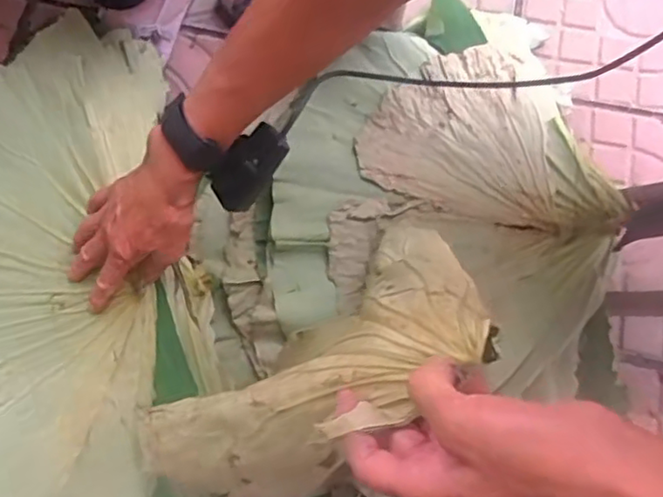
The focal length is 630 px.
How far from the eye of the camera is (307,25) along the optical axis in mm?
396

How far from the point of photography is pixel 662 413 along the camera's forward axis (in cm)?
71.2

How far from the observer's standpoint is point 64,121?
2.080ft

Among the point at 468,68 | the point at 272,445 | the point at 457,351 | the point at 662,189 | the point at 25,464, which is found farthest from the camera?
the point at 468,68

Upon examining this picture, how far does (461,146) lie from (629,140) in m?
0.24

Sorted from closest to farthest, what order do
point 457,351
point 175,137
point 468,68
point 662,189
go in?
point 457,351 → point 175,137 → point 662,189 → point 468,68

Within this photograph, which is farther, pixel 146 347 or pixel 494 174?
pixel 494 174

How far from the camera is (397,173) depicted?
0.68 meters

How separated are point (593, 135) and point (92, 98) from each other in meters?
0.59

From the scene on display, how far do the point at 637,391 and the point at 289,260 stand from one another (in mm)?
414

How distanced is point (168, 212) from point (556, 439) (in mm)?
325

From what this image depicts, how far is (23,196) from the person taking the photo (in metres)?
0.61

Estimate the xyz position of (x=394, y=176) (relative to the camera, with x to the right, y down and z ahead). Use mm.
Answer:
(65, -76, 679)

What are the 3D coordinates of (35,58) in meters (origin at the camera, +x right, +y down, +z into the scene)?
(-0.316, -0.202, 0.648)

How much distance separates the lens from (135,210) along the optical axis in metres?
0.50

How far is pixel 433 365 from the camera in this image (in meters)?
0.32

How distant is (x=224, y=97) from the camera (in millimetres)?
425

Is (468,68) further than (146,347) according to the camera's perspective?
Yes

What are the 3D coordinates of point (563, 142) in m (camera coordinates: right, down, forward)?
(0.240, -0.111, 0.691)

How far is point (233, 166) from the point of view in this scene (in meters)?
0.48

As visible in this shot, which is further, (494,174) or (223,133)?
(494,174)

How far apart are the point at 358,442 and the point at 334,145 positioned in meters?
0.41

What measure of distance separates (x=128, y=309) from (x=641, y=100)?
0.67 meters
